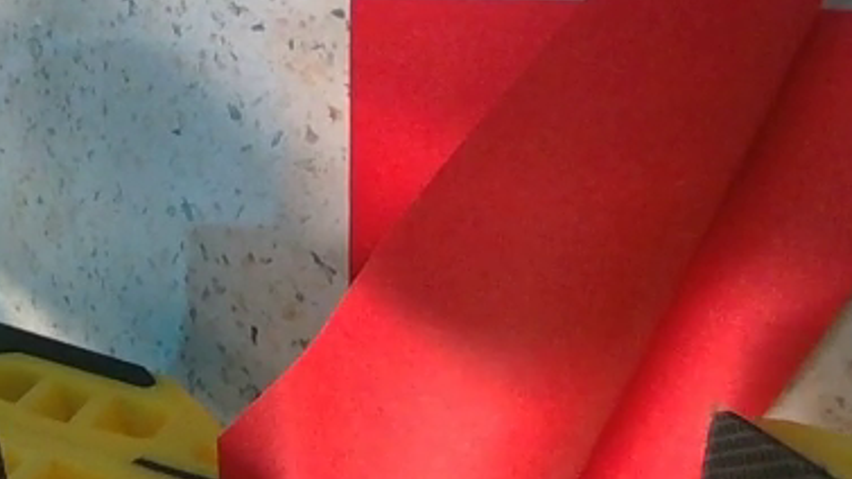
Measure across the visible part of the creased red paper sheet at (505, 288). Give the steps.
Real span ~ 3.2 cm
Edges: (392, 228), (637, 358)
Span in the image = sqrt((637 - 392)**2 + (358 - 228)**2) = 277 px
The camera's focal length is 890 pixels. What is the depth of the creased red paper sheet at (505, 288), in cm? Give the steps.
Distance = focal length * real span / span in the image = 890 * 3.2 / 277 = 10.3 cm
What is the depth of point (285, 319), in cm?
16.2
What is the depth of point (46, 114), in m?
0.222
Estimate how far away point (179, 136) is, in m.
0.180
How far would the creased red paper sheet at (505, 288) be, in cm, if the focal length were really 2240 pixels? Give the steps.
Distance = focal length * real span / span in the image = 2240 * 3.2 / 277 = 25.9 cm
